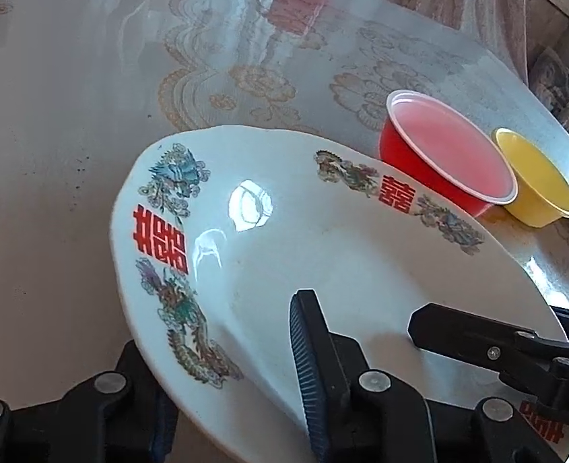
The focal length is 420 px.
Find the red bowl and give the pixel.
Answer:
[446,162]

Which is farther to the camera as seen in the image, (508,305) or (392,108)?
(392,108)

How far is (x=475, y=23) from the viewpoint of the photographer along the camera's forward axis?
1624mm

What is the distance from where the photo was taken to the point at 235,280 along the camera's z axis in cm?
15.3

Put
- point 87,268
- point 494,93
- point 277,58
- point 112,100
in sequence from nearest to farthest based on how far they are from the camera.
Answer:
point 87,268 < point 112,100 < point 277,58 < point 494,93

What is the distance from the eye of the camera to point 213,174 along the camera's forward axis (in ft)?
0.55

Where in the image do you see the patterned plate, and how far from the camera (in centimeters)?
(310, 260), 18.1 centimeters

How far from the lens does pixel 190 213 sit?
15.0cm

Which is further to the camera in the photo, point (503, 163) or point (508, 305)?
point (503, 163)

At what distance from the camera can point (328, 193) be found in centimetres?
19.9

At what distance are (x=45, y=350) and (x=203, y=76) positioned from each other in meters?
0.24

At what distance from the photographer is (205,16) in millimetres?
383

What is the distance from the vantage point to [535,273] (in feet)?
1.00

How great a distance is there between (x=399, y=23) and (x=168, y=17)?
18.26 inches

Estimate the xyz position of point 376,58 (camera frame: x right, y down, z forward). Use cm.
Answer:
(11.7, -20.8, 47.1)

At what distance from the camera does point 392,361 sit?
0.542 feet

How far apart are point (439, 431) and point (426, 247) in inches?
5.41

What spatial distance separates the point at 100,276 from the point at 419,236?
154 mm

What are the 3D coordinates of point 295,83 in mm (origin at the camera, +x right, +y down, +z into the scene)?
(12, -130, 350)
